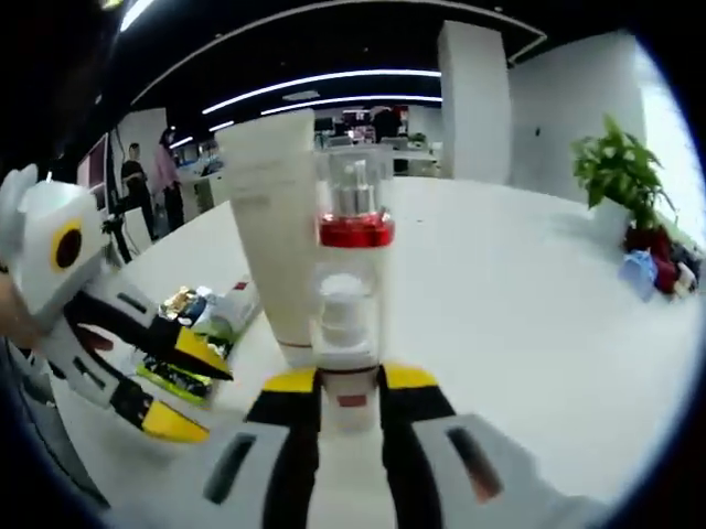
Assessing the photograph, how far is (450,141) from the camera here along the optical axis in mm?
2207

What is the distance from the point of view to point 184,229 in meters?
0.562

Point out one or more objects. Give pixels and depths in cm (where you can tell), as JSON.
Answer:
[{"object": "potted plant", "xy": [619, 176]}, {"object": "small bottle", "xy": [348, 323], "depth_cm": 8.8}]

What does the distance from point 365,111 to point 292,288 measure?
5.206 metres

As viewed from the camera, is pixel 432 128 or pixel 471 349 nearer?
pixel 471 349

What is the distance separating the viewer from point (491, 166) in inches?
85.04

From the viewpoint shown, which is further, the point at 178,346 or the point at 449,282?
the point at 449,282

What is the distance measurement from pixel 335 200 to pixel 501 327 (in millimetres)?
210

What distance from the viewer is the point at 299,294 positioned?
0.140m

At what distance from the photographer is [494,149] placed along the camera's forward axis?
2031mm

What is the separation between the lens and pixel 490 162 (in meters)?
2.135

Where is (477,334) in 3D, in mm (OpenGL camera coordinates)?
(124, -70, -195)

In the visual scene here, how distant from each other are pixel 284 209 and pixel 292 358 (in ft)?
0.397

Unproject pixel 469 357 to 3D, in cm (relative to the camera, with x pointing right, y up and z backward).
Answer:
(10.5, -8.4, -17.4)

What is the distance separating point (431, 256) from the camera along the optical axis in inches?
13.13

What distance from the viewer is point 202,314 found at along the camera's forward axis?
23.7 cm

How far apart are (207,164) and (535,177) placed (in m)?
4.434

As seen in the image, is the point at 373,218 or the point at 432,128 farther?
the point at 432,128
